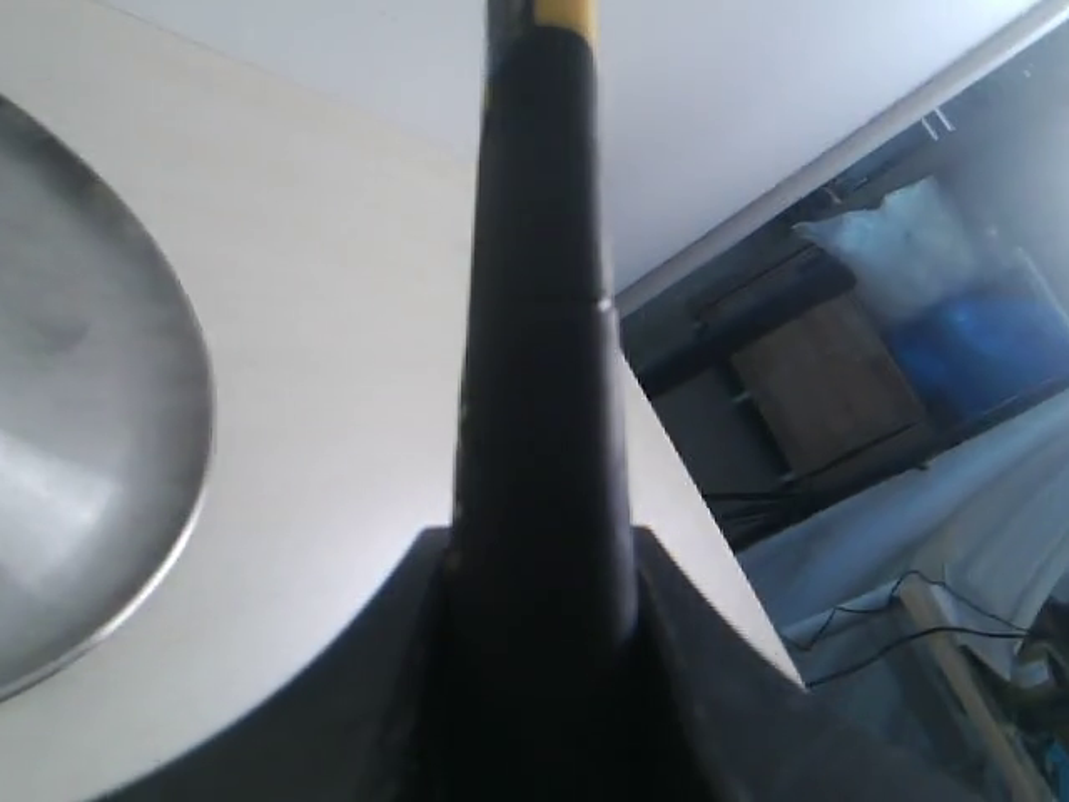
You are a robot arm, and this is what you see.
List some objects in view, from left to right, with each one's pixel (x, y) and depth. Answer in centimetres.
- metal bowl: [106, 395]; 30.9 cm
- black cable: [780, 512]; 223.2 cm
- clear plastic bag: [907, 254]; 258.7 cm

